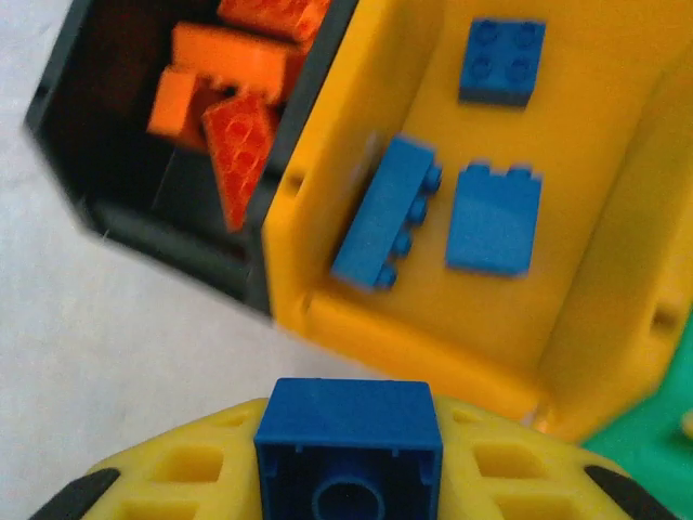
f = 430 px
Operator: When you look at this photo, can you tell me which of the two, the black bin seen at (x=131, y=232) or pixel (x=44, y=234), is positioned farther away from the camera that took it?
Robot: pixel (x=44, y=234)
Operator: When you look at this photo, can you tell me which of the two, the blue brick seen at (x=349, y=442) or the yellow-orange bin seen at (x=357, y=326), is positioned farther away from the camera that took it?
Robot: the yellow-orange bin
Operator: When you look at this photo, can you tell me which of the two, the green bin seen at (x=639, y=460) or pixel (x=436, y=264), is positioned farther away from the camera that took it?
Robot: pixel (x=436, y=264)
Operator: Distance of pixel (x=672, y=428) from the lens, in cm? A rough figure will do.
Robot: 12cm
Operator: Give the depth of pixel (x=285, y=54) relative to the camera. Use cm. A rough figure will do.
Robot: 20cm
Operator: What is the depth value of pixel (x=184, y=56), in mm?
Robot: 211mm
